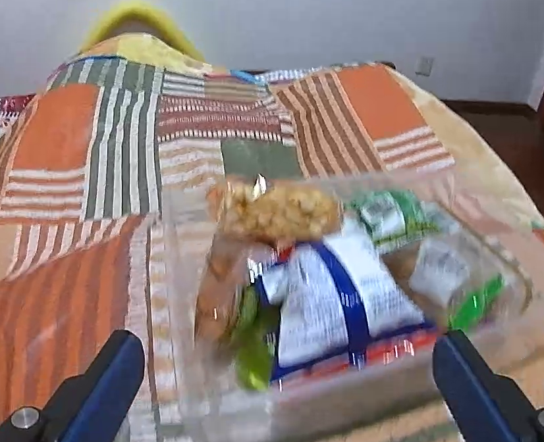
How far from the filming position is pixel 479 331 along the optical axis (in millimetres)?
194

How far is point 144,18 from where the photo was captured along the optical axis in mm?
1270

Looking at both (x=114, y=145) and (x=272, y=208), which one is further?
(x=114, y=145)

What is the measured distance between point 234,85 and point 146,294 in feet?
1.77

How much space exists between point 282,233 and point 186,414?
12.8 cm

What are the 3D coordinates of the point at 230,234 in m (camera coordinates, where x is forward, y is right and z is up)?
(0.236, -0.024, -0.008)

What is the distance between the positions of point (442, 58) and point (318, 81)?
4.498 ft

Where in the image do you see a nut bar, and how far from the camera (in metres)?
(272, 210), 0.241 metres

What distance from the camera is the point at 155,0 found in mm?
1258

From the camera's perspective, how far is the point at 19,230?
0.43 m

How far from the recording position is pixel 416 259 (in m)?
0.23

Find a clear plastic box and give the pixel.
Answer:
(223, 425)

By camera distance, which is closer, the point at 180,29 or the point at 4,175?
the point at 4,175

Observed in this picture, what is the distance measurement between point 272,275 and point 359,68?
605 mm

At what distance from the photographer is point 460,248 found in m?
0.26

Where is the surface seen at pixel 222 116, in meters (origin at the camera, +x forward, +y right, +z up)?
(0.571, -0.072, 0.151)

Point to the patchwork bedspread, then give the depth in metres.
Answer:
(58, 273), 0.320 metres

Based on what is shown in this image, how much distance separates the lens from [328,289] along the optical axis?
192 millimetres

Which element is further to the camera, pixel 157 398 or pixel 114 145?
pixel 114 145

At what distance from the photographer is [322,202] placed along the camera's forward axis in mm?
253
